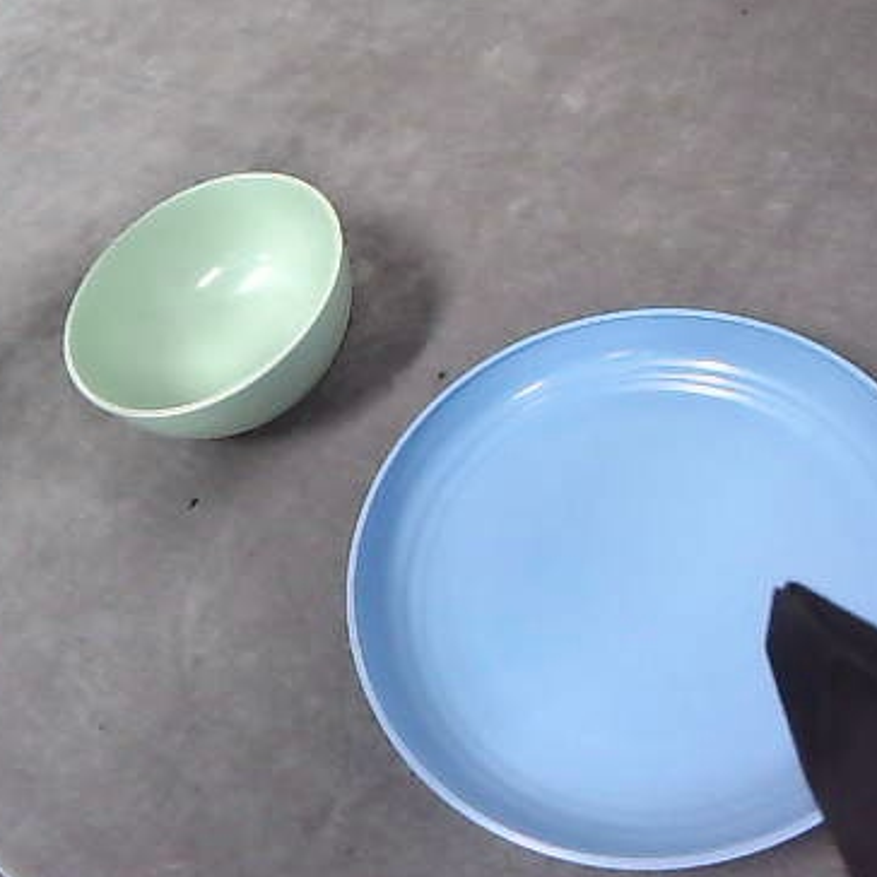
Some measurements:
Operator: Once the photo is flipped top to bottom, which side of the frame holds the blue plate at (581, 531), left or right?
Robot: Right.
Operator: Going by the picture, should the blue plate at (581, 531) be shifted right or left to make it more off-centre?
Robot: Right.
